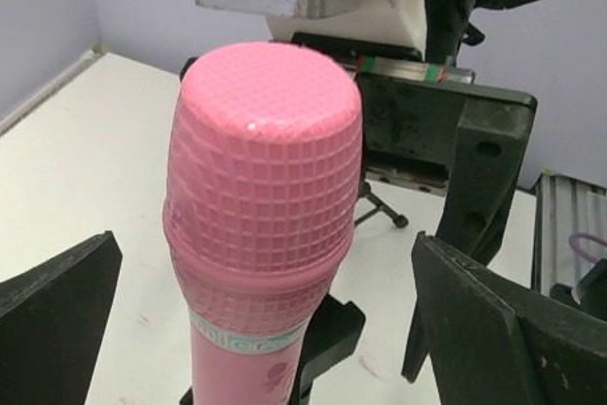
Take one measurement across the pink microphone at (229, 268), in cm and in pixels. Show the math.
Real size ~ 3.6 cm
Endpoints: (174, 264), (332, 277)
Apparent size = sqrt((332 - 174)**2 + (277 - 264)**2) = 159 px
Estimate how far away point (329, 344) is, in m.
0.214
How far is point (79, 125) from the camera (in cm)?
73.0
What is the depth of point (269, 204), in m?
0.101
